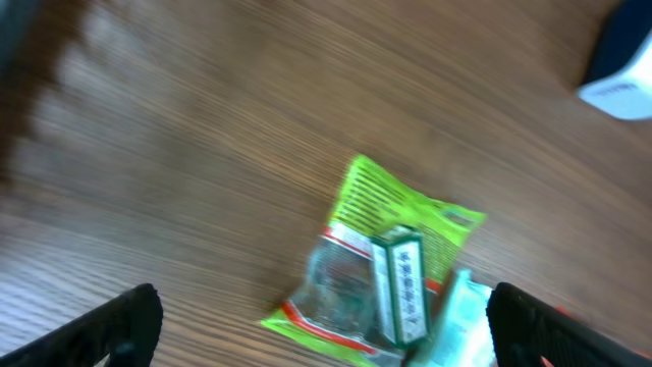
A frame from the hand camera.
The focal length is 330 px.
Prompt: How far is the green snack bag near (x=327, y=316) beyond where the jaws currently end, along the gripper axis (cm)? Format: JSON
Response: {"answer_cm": 11.7}

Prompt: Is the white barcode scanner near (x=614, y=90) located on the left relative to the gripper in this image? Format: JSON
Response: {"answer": false}

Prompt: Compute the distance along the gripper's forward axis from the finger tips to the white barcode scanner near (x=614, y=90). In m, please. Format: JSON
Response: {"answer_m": 0.256}

